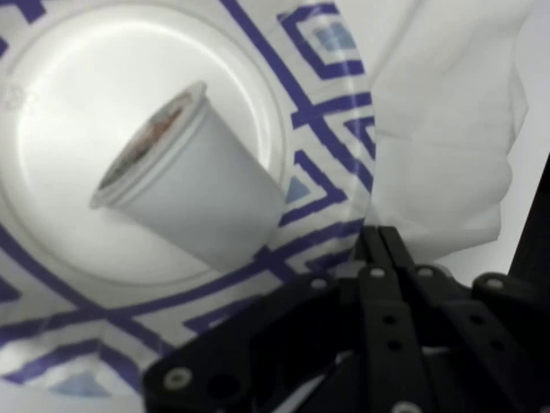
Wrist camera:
| deeper object, pixel (402, 392) vs pixel (202, 55) | pixel (202, 55) |
| pixel (202, 55) / pixel (141, 232) distance (m) | 0.071 |
| depth at pixel (141, 232) (m) | 0.156 |
| Distance (pixel (201, 41), pixel (48, 155)) (m) | 0.069 |
| pixel (409, 88) camera range (m) | 0.186 |
